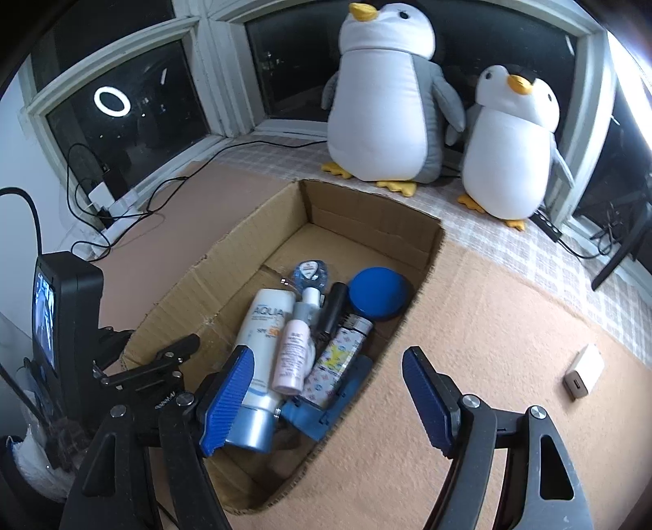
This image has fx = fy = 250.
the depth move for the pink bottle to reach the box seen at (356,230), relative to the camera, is farther
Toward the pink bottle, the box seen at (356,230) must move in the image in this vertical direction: down.
